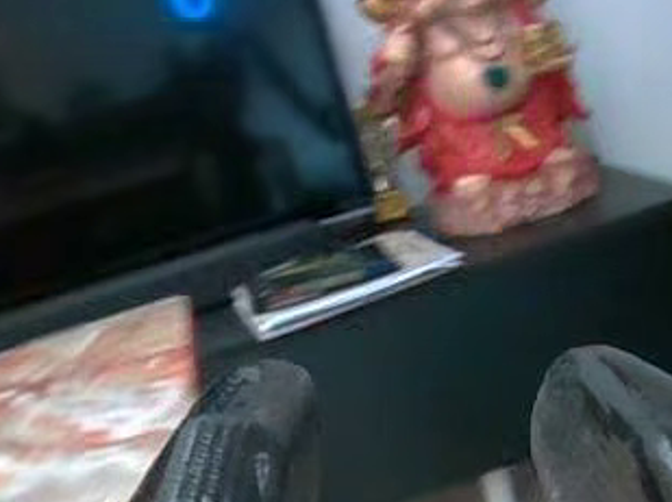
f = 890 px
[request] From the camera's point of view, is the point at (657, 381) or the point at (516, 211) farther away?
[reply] point at (516, 211)
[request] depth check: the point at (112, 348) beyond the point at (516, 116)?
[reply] nope
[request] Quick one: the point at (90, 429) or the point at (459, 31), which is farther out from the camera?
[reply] point at (459, 31)
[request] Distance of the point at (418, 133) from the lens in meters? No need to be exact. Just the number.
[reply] 1.4
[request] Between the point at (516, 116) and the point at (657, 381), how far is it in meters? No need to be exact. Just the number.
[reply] 1.3
